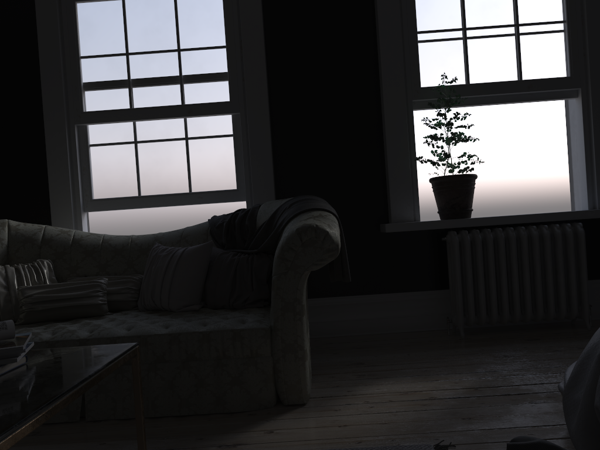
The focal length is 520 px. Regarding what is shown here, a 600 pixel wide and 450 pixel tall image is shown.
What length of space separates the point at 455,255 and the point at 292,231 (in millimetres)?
1763

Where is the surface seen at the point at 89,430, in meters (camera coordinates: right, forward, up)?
(-1.04, 2.56, -0.96)

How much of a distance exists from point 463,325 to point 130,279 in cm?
248

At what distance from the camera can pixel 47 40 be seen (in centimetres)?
423

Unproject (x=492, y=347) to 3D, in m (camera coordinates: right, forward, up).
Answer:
(1.34, 3.62, -0.78)

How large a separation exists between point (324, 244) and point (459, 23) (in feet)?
8.69

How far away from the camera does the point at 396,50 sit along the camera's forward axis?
13.8 feet

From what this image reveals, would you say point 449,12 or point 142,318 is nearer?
point 142,318

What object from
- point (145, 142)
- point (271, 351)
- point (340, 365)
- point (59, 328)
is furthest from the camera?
point (145, 142)

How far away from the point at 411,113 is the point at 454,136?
408 mm

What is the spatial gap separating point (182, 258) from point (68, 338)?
849mm

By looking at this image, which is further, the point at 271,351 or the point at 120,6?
the point at 120,6

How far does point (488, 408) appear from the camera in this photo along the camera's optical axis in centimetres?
249

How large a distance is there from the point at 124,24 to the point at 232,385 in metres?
3.16

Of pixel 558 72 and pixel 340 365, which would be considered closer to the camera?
pixel 340 365

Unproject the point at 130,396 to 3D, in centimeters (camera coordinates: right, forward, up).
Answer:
(-88, 269, -84)

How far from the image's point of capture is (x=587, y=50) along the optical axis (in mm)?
4186

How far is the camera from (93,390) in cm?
271

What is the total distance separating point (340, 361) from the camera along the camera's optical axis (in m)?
3.55

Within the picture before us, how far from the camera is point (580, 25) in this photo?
4.20 m

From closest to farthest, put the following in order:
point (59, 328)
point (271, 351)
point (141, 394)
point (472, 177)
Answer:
point (141, 394) < point (271, 351) < point (59, 328) < point (472, 177)

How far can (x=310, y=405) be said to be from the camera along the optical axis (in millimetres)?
2708

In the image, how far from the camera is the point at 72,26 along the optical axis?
4.26m
